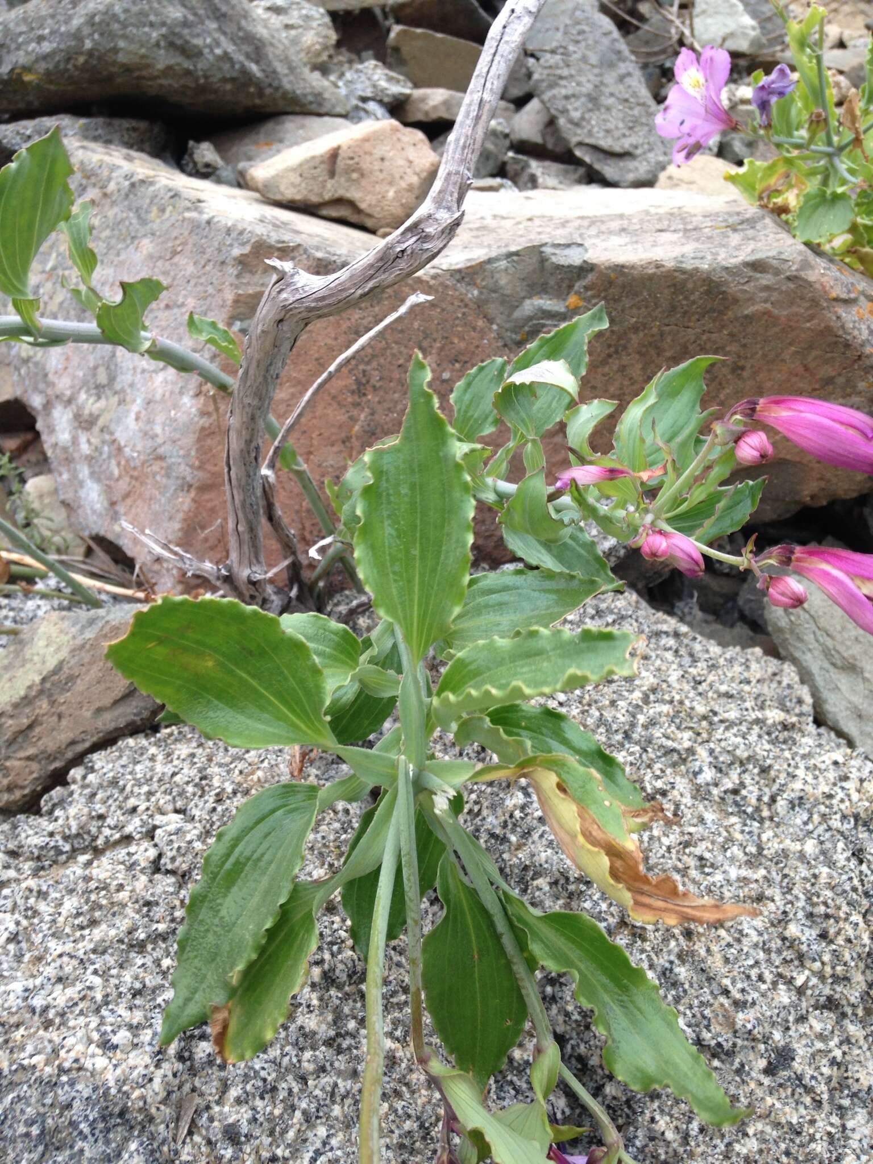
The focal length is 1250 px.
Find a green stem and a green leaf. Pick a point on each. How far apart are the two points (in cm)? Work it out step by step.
Green stem: pixel (499, 926), depth ≈ 29.1 cm
Green leaf: pixel (416, 523), depth ≈ 27.6 cm
Difference in the image plane ≈ 9.5 cm
Depth difference = 29.1 - 27.6 = 1.5 cm
Total distance = √(difference in the image plane² + depth difference²) = √(9.5² + 1.5²) = 9.6 cm
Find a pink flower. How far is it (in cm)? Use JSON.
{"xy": [696, 103], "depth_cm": 49.3}
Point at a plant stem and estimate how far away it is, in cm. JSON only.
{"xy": [411, 905], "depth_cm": 27.4}
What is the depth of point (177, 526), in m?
0.447
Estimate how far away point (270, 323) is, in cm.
32.8
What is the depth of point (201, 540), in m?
0.446
